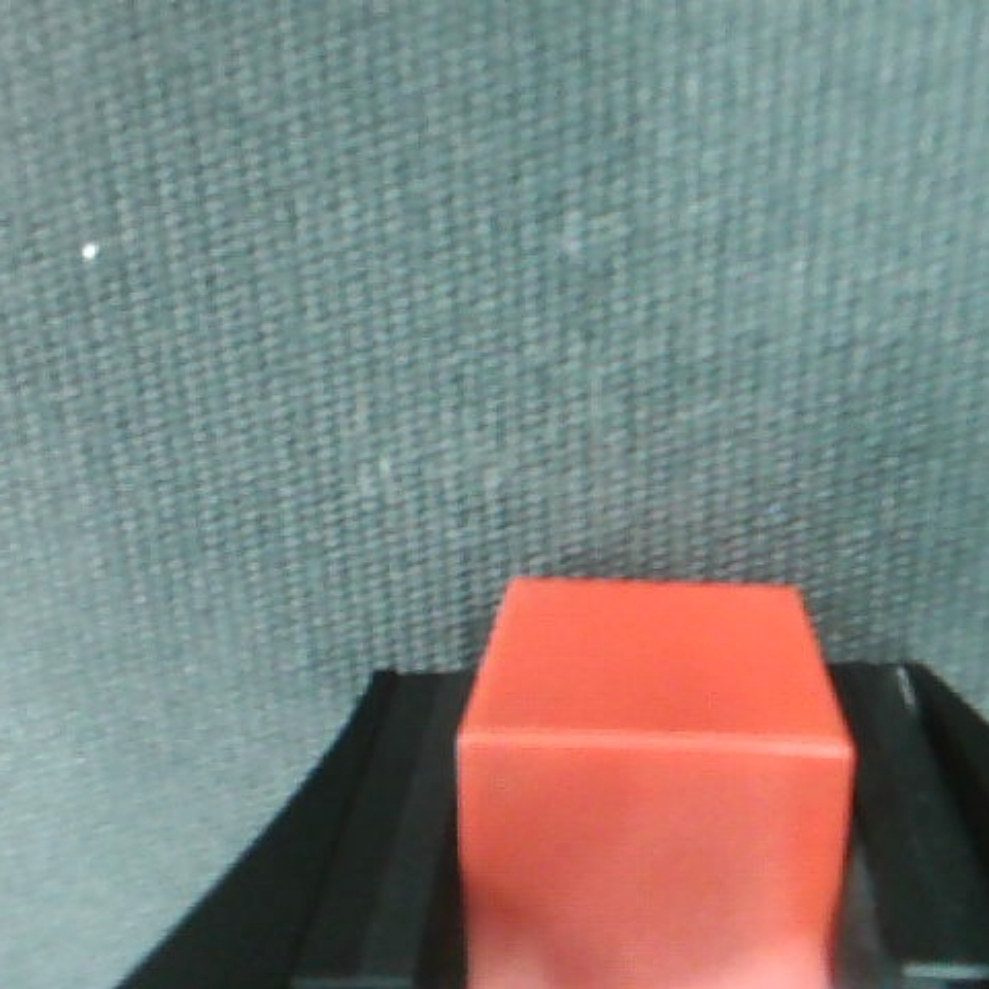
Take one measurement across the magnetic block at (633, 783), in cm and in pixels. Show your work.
Physical size ≈ 3.4 cm
Endpoints: (458, 783), (851, 783)
Size in pixels = 851 − 458 = 393 px
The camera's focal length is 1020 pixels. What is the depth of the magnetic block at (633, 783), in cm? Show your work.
Distance = focal length × physical size ÷ size in pixels = 1020 × 3.4 ÷ 393 = 8.8 cm
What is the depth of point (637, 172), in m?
0.10
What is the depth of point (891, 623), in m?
0.12
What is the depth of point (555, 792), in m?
0.09
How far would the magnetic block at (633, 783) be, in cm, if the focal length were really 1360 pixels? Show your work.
Distance = focal length × physical size ÷ size in pixels = 1360 × 3.4 ÷ 393 = 11.8 cm
